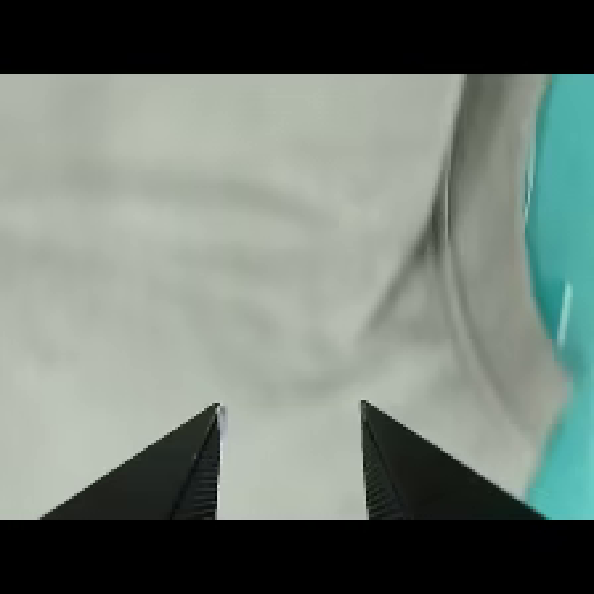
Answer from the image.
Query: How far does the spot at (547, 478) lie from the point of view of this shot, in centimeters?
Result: 26.6 centimeters
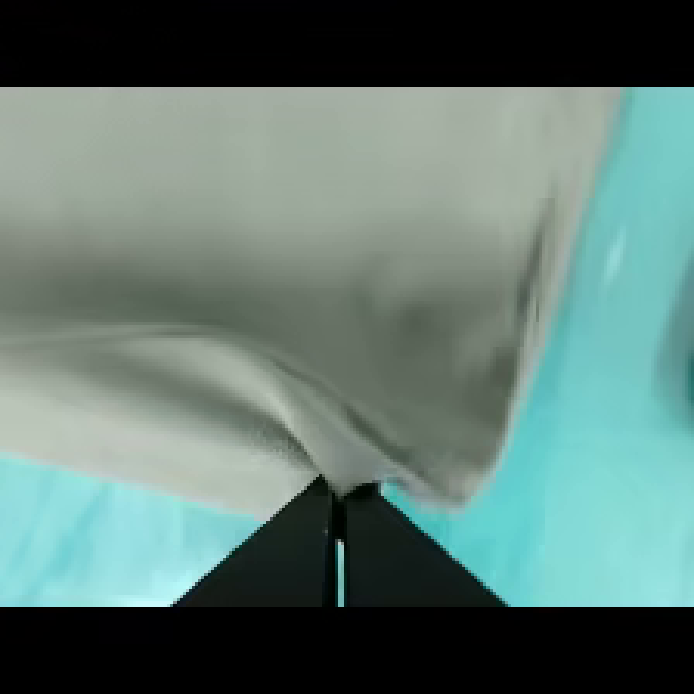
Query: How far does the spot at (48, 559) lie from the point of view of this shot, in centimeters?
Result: 39.4 centimeters
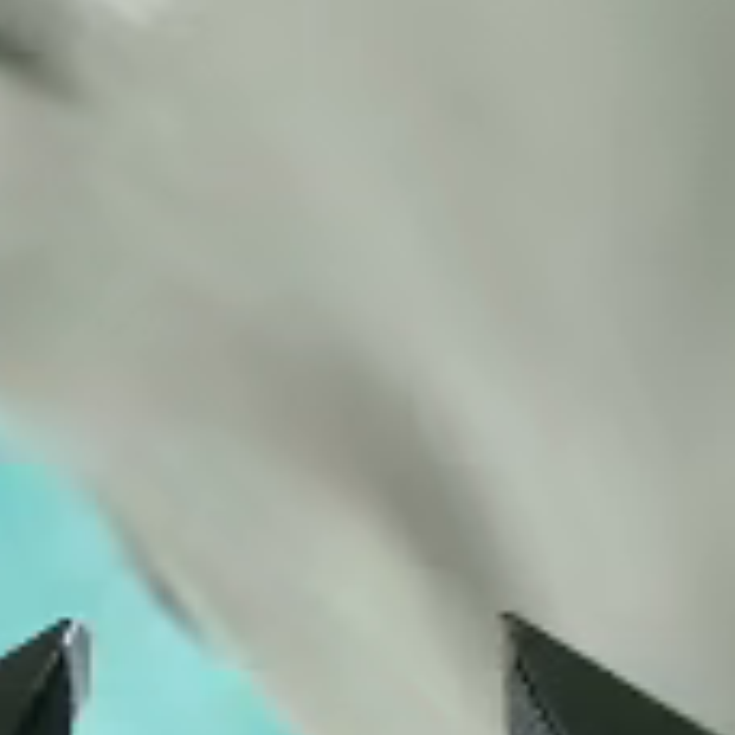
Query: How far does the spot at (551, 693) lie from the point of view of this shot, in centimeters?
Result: 15.8 centimeters
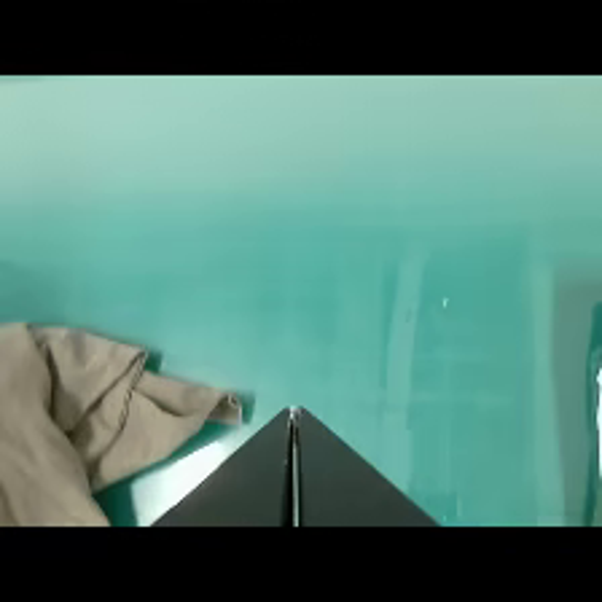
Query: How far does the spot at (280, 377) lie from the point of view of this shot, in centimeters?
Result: 53.9 centimeters
